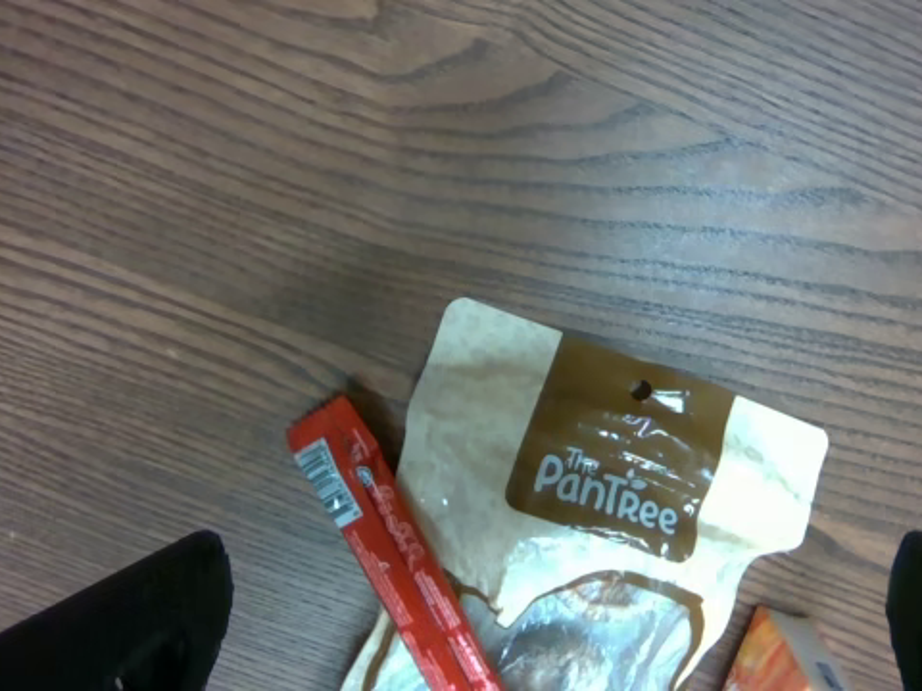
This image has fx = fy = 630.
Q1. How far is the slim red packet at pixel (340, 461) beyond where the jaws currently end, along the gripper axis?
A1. around 115 mm

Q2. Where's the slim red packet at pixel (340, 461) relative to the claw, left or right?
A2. left

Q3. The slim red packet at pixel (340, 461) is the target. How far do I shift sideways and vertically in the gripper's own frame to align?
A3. left: 75 mm, down: 65 mm

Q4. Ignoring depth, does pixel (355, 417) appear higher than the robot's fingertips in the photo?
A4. yes

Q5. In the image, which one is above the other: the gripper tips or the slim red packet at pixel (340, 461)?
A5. the slim red packet at pixel (340, 461)

